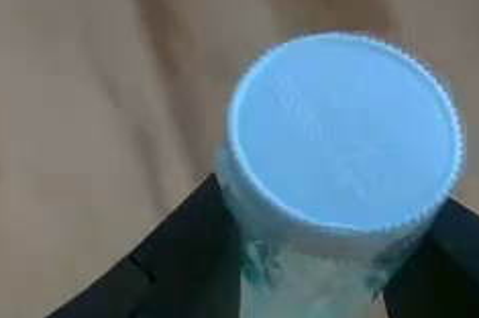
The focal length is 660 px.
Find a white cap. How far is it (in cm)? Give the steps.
Location: (345, 143)
Edges: (230, 101), (450, 189)
Size in pixels = sqrt((450 - 230)**2 + (189 - 101)**2) = 237 px
Real size ~ 2.7 cm
Depth = focal length * real size / size in pixels = 660 * 2.7 / 237 = 7.5 cm
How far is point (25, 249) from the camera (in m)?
0.20
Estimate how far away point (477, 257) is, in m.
0.07
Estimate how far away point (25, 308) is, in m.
0.19
